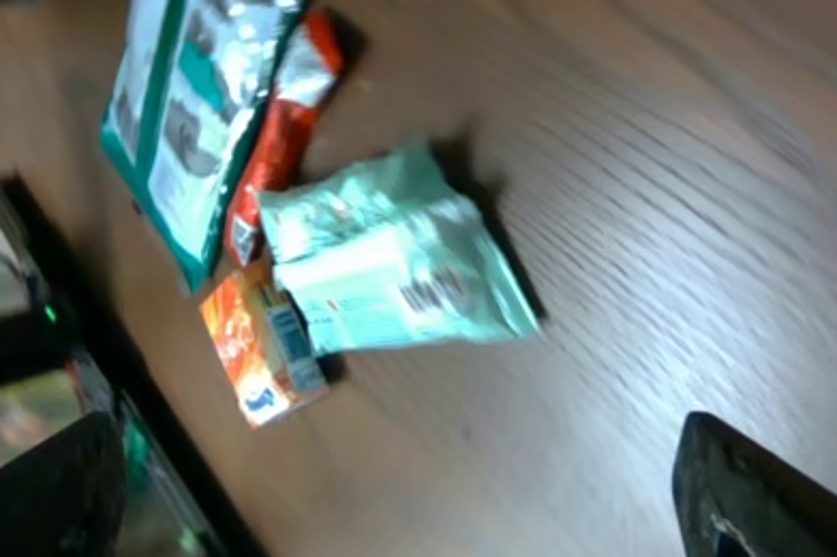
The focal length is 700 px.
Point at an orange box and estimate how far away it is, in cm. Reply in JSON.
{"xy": [249, 311], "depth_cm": 34.1}
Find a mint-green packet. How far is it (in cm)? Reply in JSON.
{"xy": [394, 277], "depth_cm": 25.4}
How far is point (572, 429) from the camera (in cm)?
24.3
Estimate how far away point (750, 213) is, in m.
0.183
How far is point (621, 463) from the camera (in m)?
0.230
